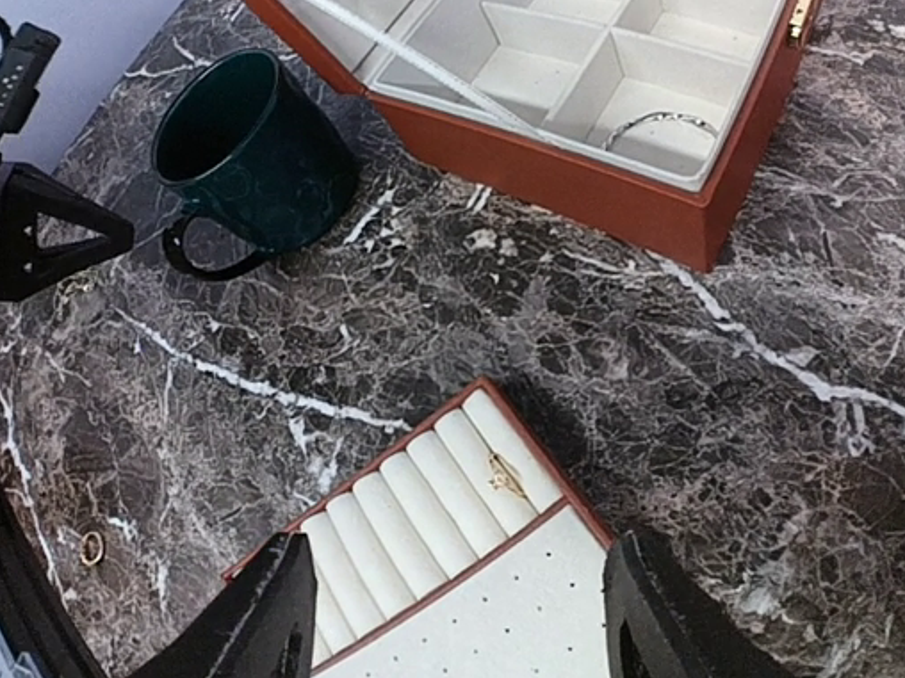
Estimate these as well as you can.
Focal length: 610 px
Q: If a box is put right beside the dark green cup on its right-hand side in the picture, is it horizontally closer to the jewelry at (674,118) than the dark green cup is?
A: Yes
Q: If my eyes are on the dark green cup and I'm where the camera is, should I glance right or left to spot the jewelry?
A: Right
